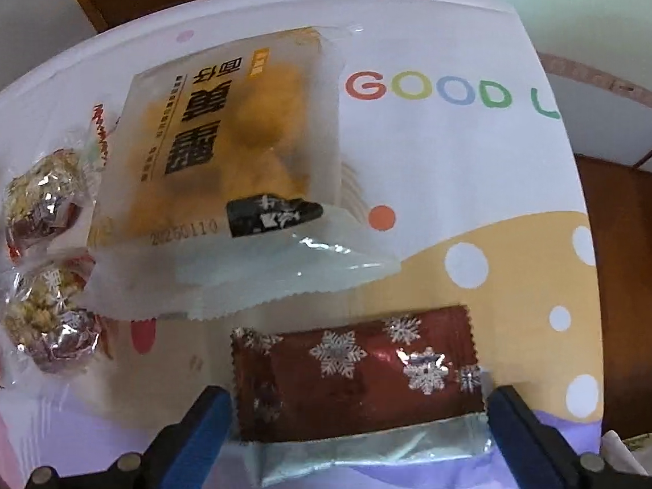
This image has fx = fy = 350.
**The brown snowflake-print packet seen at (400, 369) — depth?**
Its depth is about 108 millimeters.

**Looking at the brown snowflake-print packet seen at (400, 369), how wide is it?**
35 millimeters

